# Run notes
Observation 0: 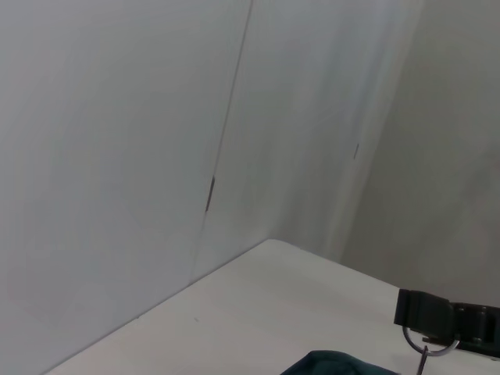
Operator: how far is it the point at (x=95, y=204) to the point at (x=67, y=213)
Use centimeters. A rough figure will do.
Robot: 3
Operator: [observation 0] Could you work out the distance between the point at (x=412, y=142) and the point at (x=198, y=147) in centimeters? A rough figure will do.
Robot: 119
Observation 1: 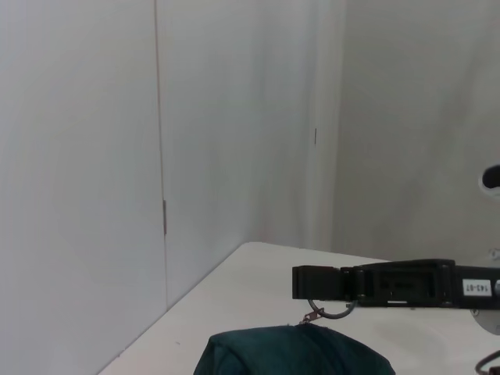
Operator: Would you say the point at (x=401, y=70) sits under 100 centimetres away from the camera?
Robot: No
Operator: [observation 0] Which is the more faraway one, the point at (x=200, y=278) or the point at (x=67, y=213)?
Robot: point at (x=200, y=278)
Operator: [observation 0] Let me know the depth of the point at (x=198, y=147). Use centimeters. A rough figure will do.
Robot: 49
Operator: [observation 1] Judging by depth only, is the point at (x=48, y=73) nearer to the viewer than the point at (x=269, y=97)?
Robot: Yes
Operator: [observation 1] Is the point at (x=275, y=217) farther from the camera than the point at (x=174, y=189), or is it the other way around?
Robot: point at (x=275, y=217)
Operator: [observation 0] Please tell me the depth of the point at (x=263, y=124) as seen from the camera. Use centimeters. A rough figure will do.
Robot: 63
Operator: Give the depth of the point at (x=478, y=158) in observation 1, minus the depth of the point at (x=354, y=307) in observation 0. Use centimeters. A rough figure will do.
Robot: 79
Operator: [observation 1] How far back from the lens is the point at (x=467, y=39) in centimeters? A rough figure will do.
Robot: 139
